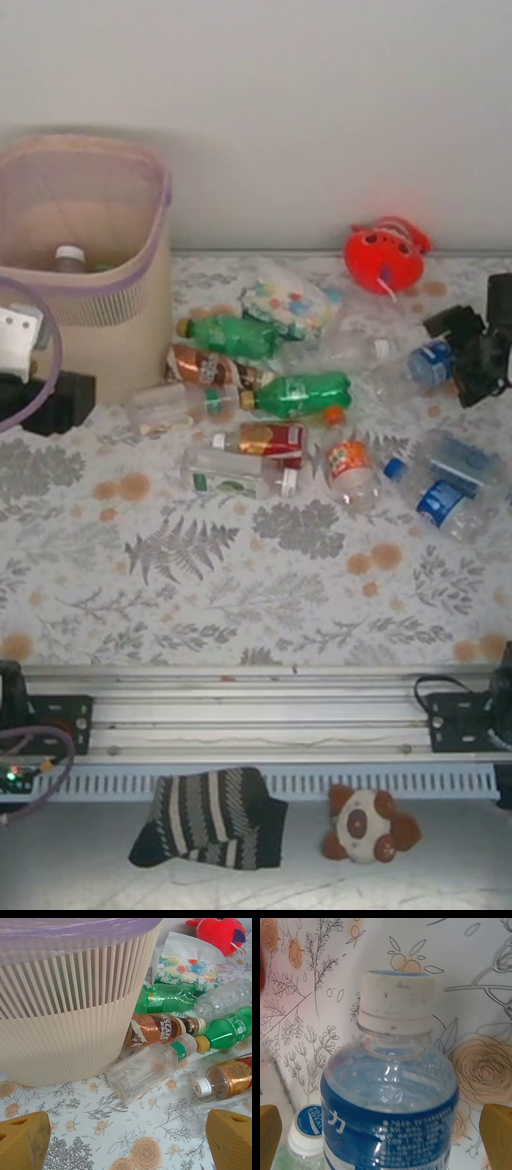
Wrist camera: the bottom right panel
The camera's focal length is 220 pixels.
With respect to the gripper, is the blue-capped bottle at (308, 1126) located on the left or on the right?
Pretty sure it's left.
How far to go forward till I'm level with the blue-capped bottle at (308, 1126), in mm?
The blue-capped bottle at (308, 1126): 42 millimetres.
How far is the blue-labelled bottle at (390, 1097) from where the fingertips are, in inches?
The gap is 0.8 inches.
